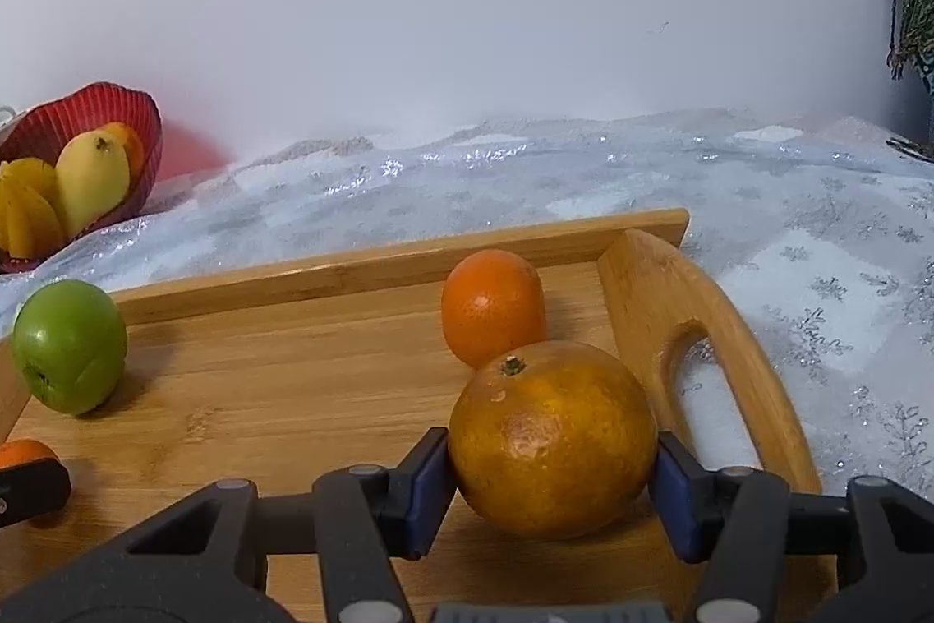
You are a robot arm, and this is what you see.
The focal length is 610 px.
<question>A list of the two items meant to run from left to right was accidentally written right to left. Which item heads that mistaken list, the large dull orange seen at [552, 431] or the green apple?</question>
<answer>the large dull orange</answer>
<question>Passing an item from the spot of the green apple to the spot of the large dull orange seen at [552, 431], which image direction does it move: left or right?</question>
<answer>right</answer>
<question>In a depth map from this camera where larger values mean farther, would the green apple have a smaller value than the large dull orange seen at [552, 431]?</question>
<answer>no</answer>
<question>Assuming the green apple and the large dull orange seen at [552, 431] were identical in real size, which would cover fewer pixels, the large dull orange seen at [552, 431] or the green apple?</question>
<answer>the green apple</answer>
